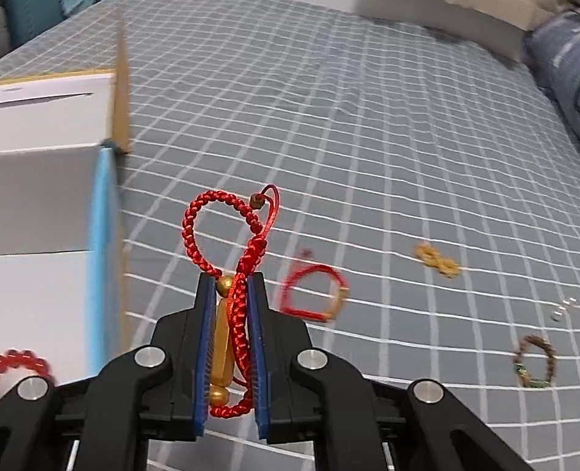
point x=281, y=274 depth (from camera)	35 cm
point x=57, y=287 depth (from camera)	29 cm
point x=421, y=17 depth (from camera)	99 cm
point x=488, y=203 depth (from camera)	51 cm
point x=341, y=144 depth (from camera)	55 cm
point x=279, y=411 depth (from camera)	7 cm
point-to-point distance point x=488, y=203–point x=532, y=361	27 cm
